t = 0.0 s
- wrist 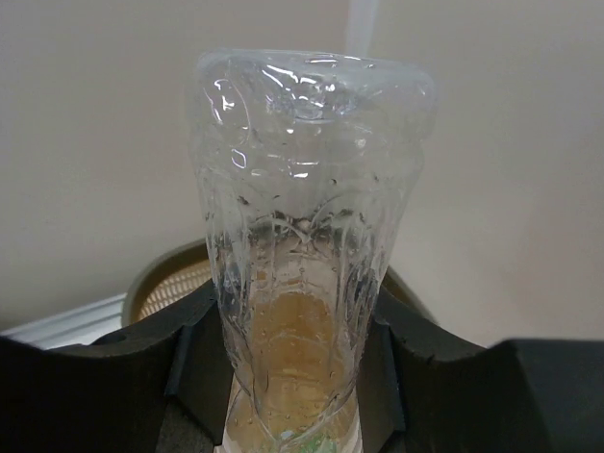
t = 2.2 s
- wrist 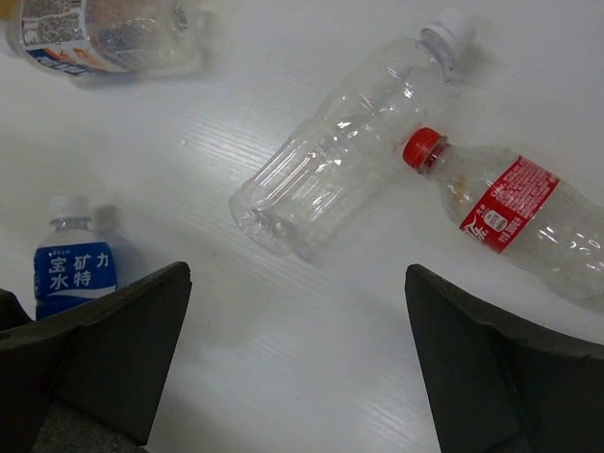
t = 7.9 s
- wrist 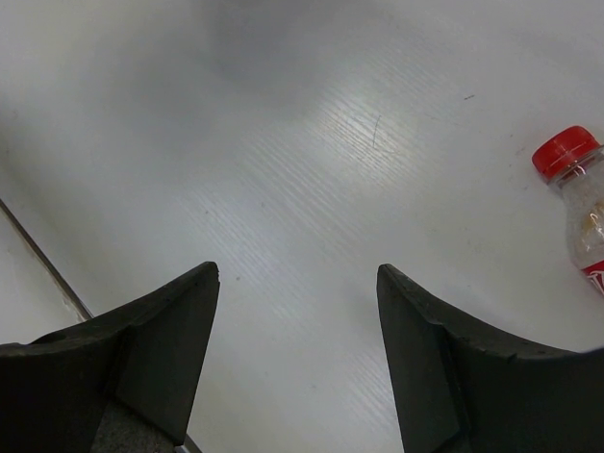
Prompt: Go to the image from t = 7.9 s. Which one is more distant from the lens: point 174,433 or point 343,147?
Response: point 343,147

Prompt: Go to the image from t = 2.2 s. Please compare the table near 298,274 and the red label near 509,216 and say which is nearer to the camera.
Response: red label

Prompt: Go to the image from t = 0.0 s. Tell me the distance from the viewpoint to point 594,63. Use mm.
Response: 338

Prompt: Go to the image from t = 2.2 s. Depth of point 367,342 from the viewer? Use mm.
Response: 299

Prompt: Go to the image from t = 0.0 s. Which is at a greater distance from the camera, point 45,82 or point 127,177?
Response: point 127,177

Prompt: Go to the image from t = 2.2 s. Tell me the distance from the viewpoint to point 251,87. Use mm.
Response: 336

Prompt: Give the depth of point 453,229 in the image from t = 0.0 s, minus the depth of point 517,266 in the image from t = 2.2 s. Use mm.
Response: 283

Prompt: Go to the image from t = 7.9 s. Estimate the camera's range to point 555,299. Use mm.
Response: 221

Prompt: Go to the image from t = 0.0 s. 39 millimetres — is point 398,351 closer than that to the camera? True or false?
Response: False.

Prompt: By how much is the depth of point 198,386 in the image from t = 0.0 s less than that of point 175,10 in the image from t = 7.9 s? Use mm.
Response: 229

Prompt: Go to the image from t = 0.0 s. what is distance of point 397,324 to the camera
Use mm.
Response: 86

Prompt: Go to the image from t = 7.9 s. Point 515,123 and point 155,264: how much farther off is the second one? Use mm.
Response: 104

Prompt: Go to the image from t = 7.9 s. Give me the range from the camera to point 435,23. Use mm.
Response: 243

